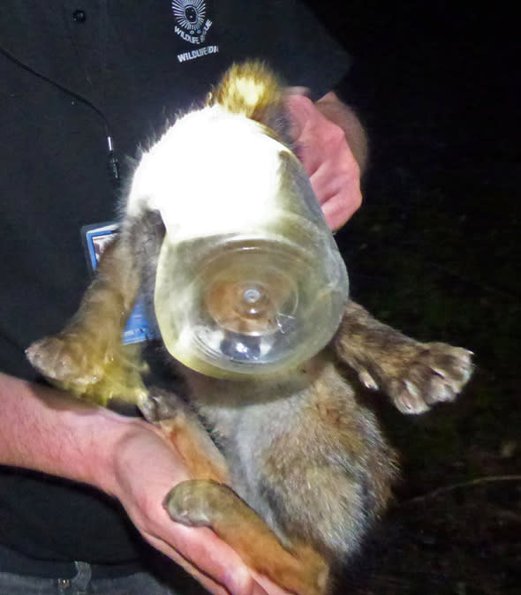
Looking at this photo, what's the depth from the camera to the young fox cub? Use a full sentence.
The distance between the lens and the young fox cub is 77.2 centimeters.

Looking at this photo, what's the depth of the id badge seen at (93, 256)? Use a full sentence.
The distance between the lens and the id badge seen at (93, 256) is 81.3 centimeters.

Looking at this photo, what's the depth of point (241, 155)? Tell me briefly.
The distance between the lens and point (241, 155) is 58.7 centimeters.

